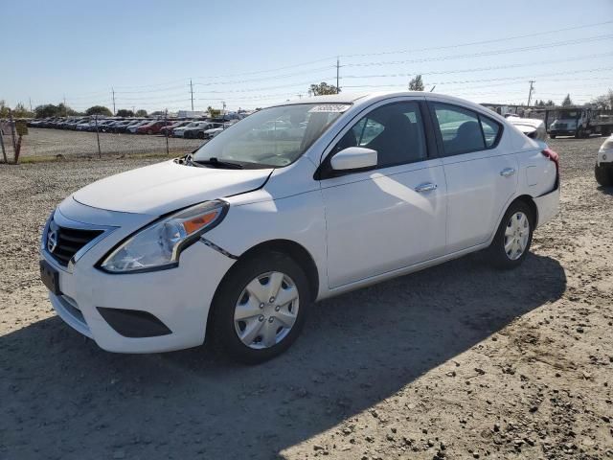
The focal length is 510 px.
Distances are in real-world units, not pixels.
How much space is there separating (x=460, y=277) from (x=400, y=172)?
1.55 metres

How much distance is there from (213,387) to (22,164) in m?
16.5

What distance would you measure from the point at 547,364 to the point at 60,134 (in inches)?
2008

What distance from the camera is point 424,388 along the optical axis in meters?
2.98

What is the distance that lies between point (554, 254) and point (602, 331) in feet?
6.38

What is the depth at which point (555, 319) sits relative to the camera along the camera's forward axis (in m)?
3.89

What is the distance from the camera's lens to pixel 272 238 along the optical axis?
10.1ft

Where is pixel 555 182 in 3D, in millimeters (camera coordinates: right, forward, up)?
(2513, 5176, 479)

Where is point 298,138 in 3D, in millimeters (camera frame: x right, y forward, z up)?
(-59, 3695, 660)

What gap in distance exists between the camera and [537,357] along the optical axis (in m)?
3.31

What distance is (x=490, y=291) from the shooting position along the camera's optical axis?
14.7 ft

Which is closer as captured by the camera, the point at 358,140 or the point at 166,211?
the point at 166,211

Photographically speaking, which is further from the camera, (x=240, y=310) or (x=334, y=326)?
(x=334, y=326)

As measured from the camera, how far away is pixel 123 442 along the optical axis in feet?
8.29

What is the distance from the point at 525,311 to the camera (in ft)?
13.3

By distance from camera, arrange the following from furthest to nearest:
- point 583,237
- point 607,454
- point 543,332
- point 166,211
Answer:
point 583,237 → point 543,332 → point 166,211 → point 607,454

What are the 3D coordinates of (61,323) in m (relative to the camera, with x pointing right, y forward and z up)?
(-1.84, 3.86, -0.70)

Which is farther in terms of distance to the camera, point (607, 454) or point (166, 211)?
point (166, 211)

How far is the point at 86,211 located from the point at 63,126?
65.0 meters

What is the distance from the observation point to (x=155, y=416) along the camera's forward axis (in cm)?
274

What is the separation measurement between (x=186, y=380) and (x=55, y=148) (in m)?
28.3

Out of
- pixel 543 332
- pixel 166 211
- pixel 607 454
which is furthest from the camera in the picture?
pixel 543 332

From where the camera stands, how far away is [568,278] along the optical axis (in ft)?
15.6
